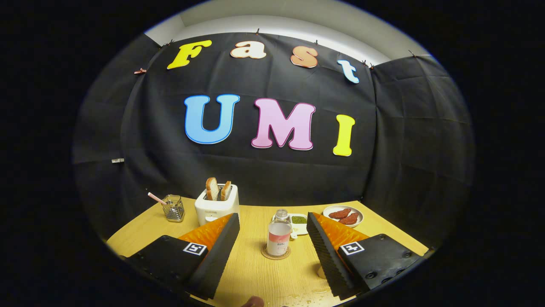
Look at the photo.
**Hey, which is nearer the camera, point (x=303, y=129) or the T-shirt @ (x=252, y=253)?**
Not in frame.

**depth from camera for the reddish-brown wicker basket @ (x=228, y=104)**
Not in this picture.

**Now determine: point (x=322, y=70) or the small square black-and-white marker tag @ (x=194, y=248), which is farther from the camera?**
Point (x=322, y=70).

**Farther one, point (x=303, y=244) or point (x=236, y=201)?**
Point (x=236, y=201).

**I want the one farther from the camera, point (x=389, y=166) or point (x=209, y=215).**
Point (x=389, y=166).

